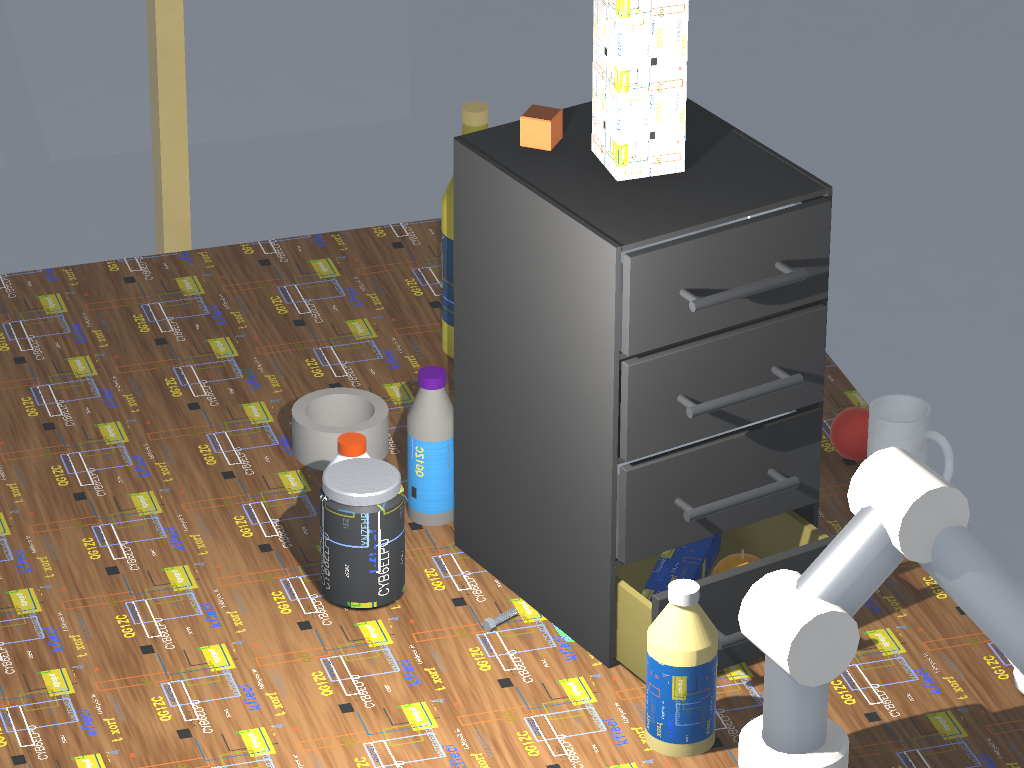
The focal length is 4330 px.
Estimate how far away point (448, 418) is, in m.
4.551
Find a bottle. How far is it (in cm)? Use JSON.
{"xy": [681, 675], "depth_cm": 416.1}
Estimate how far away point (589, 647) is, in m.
4.371
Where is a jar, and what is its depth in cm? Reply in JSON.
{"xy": [362, 533], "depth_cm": 439.8}
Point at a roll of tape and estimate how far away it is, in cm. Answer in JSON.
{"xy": [335, 420], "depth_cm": 477.7}
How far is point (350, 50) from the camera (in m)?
7.914
